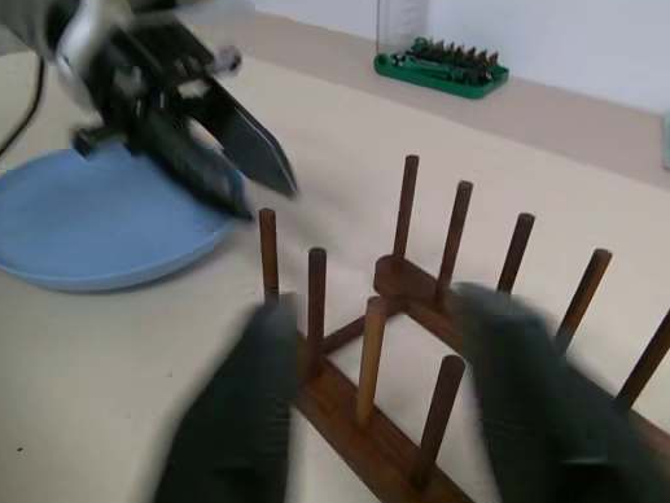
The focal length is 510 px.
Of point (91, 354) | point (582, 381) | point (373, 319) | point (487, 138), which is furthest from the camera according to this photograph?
point (487, 138)

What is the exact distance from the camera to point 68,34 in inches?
9.58

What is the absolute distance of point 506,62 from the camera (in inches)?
27.74

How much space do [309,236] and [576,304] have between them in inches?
7.68

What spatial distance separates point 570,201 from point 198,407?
0.43 m

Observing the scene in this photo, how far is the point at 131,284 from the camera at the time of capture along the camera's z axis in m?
0.31

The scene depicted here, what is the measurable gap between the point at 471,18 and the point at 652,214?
0.41 meters

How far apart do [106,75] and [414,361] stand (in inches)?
8.62

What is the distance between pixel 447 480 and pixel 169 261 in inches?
7.90

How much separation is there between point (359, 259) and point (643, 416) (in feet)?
0.63

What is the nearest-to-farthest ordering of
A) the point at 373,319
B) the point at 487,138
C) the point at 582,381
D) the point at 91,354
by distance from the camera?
the point at 582,381, the point at 373,319, the point at 91,354, the point at 487,138

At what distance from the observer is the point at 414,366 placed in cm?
28.4

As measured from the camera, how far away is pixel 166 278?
332 millimetres

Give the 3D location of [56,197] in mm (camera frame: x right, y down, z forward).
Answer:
(-216, -42, 393)

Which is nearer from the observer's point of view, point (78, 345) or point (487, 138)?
point (78, 345)

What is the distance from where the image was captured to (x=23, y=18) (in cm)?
25.0

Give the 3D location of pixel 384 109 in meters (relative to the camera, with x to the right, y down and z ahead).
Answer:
(0.056, -0.160, 0.582)

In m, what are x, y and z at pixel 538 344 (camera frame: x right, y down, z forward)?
(0.030, 0.014, 0.075)

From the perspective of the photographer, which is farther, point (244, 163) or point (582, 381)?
point (244, 163)

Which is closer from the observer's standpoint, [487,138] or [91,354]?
[91,354]

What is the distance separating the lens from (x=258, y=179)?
0.935 ft

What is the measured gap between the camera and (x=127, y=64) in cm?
24.8

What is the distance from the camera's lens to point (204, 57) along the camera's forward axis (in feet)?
0.88
